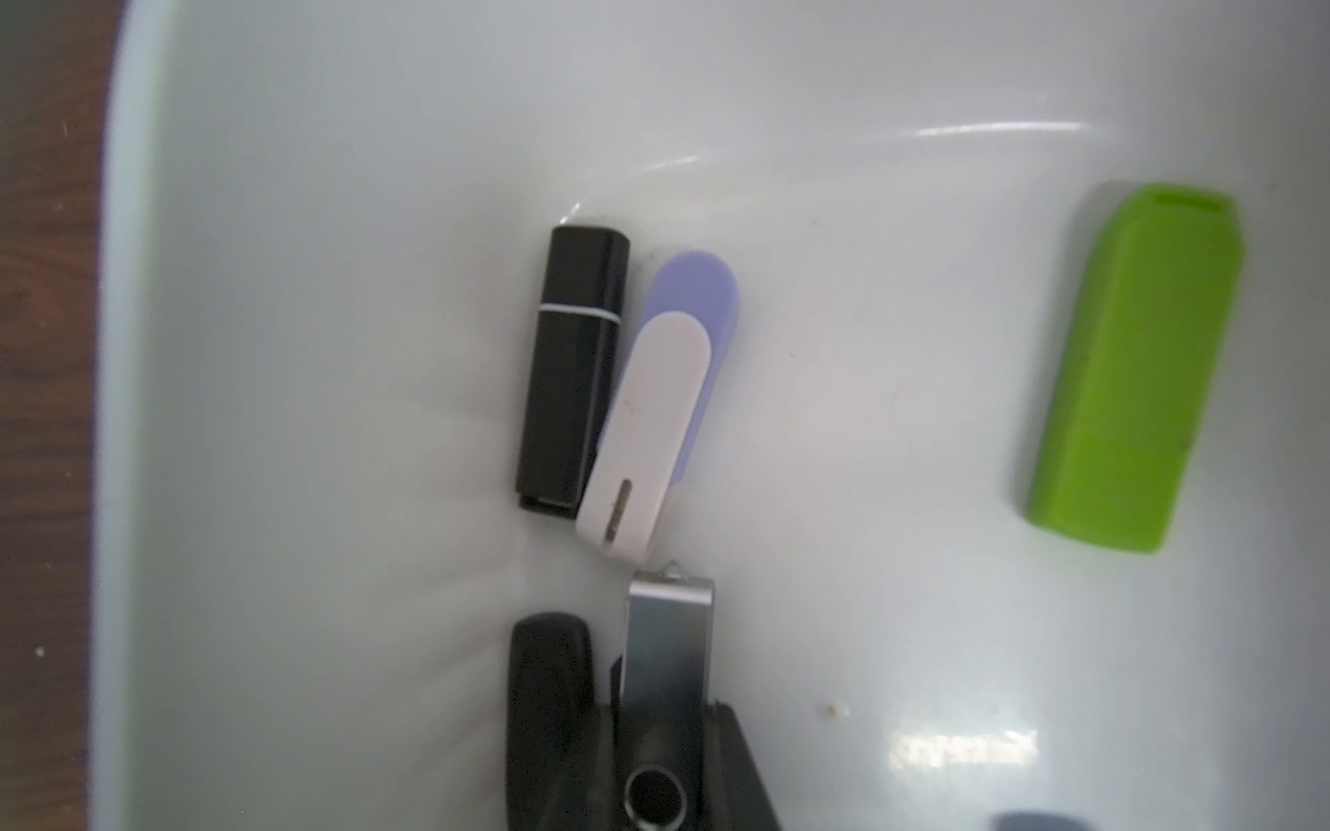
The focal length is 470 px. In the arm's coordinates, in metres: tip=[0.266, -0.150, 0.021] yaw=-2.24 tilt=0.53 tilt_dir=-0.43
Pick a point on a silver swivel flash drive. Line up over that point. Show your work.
Silver swivel flash drive: pixel (668, 633)
Where the gripper would land: (665, 705)
Offset right in the picture: about 0.001 m
Offset up in the picture: about 0.016 m
Picture right, in the arm's axes = (cos(yaw), sin(yaw)) = (cos(-2.24), sin(-2.24)) = (-0.620, -0.784)
Picture up, in the arm's axes = (-sin(yaw), cos(yaw)) = (0.784, -0.620)
Move = offset right * picture right + offset up * picture up = 0.001 * (-0.620, -0.784) + 0.016 * (0.784, -0.620) = (0.012, -0.011) m
Goal = tip + move = (0.266, -0.150) + (0.012, -0.011) = (0.278, -0.161) m
Distance to move = sqrt(0.012^2 + (-0.011)^2) = 0.016 m
Lined up to begin with (within 0.02 m)? 0.016 < 0.02, so yes
